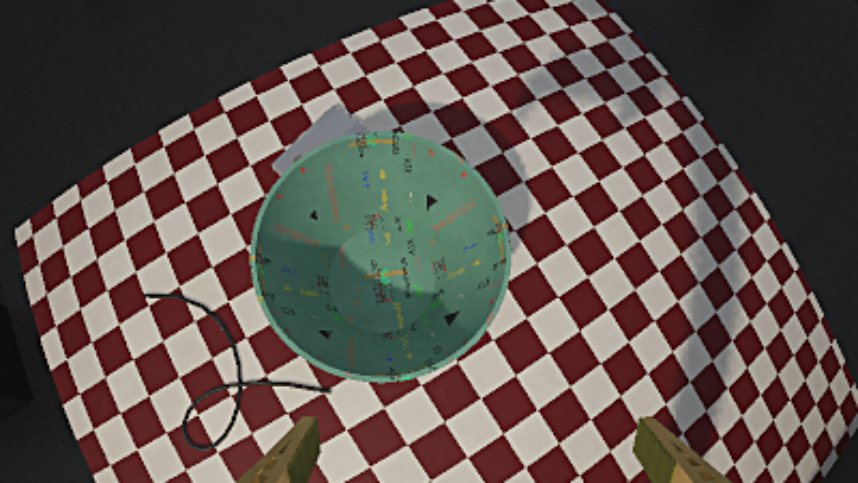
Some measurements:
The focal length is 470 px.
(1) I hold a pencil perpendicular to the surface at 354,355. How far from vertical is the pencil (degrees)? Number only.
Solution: 67
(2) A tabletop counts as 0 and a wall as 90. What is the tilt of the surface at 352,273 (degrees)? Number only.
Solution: 0
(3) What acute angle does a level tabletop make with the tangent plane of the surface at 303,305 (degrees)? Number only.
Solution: 65
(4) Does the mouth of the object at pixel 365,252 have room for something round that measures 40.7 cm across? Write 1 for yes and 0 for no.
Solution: 0
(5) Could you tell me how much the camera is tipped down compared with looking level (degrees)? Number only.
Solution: 71
